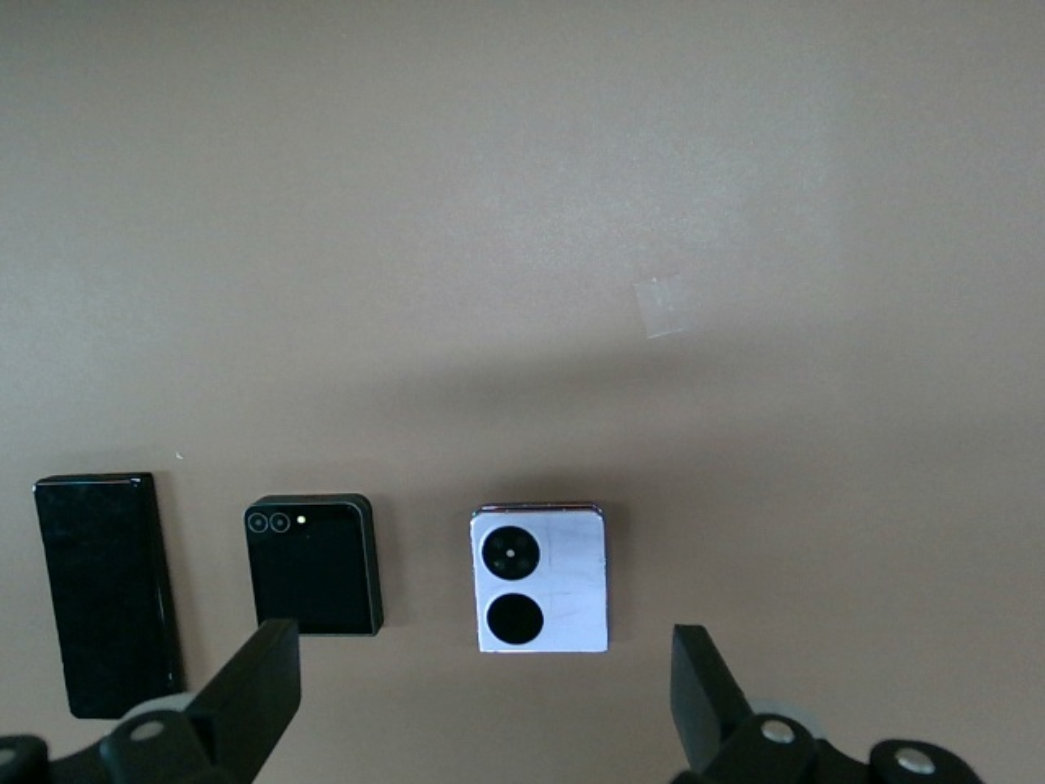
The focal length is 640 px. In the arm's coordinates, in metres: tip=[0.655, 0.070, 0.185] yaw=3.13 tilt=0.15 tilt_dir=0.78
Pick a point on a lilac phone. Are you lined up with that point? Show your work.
Lilac phone: pixel (542, 580)
Where the gripper would land: (545, 443)
Error right in the picture ≈ -0.001 m
Error up in the picture ≈ -0.074 m
Picture right, in the arm's axes = (cos(yaw), sin(yaw)) = (cos(3.13), sin(3.13)) = (-1.000, 0.012)
Picture up, in the arm's axes = (-sin(yaw), cos(yaw)) = (-0.012, -1.000)
Move = error right × picture right + error up × picture up = -0.001 × (-1.000, 0.012) + (-0.074) × (-0.012, -1.000) = (0.002, 0.074) m
Target = tip + move = (0.655, 0.070) + (0.002, 0.074) = (0.657, 0.144) m
Distance to move = √(0.002² + 0.074²) = 0.074 m
Lined up (within 0.02 m)? 0.074 ≥ 0.02, so no
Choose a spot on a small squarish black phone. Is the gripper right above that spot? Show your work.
Small squarish black phone: pixel (315, 564)
Where the gripper would land: (545, 443)
Error right in the picture ≈ -0.132 m
Error up in the picture ≈ -0.069 m
Picture right, in the arm's axes = (cos(yaw), sin(yaw)) = (cos(3.13), sin(3.13)) = (-1.000, 0.012)
Picture up, in the arm's axes = (-sin(yaw), cos(yaw)) = (-0.012, -1.000)
Move = error right × picture right + error up × picture up = -0.132 × (-1.000, 0.012) + (-0.069) × (-0.012, -1.000) = (0.133, 0.067) m
Target = tip + move = (0.655, 0.070) + (0.133, 0.067) = (0.788, 0.137) m
Distance to move = √(0.133² + 0.067²) = 0.149 m
Lined up (within 0.02 m)? 0.149 ≥ 0.02, so no
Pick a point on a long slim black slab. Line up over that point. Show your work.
Long slim black slab: pixel (106, 592)
Where the gripper would land: (545, 443)
Error right in the picture ≈ -0.269 m
Error up in the picture ≈ -0.092 m
Picture right, in the arm's axes = (cos(yaw), sin(yaw)) = (cos(3.13), sin(3.13)) = (-1.000, 0.012)
Picture up, in the arm's axes = (-sin(yaw), cos(yaw)) = (-0.012, -1.000)
Move = error right × picture right + error up × picture up = -0.269 × (-1.000, 0.012) + (-0.092) × (-0.012, -1.000) = (0.270, 0.089) m
Target = tip + move = (0.655, 0.070) + (0.270, 0.089) = (0.925, 0.159) m
Distance to move = √(0.270² + 0.089²) = 0.284 m
Lined up already (within 0.02 m)? 0.284 ≥ 0.02, so no
